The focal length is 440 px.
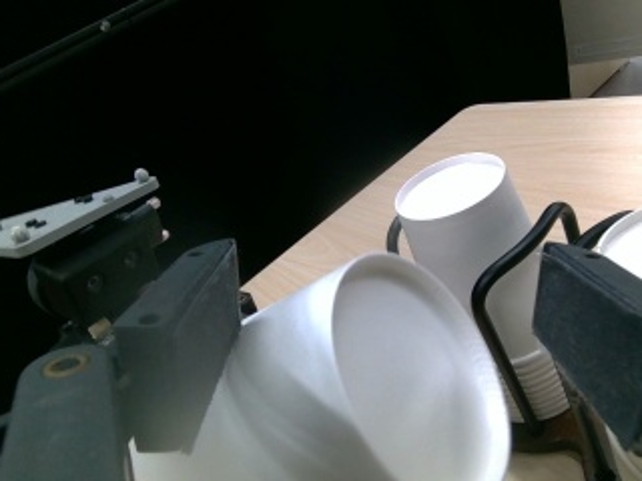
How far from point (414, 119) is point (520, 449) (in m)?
0.98

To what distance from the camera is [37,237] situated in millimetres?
165

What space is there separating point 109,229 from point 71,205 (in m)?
0.02

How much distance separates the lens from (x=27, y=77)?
2.684 feet

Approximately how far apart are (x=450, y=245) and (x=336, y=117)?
87.7cm

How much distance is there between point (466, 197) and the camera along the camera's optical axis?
0.19 m

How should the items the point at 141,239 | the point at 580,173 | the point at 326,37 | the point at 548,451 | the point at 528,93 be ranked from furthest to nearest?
the point at 528,93 > the point at 326,37 > the point at 580,173 > the point at 548,451 > the point at 141,239

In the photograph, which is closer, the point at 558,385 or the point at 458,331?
the point at 458,331

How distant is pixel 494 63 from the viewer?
45.72 inches

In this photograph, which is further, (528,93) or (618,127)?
(528,93)

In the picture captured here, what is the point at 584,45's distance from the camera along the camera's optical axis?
156.8 centimetres

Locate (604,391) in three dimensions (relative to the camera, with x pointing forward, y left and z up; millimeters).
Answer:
(72, -50, -26)

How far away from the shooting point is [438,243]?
0.19 m

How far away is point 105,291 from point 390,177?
1.538 ft

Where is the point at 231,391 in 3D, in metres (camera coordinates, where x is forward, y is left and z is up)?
(0.097, 0.019, -0.033)

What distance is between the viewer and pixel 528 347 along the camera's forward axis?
205 millimetres

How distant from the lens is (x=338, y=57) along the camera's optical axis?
3.221 feet
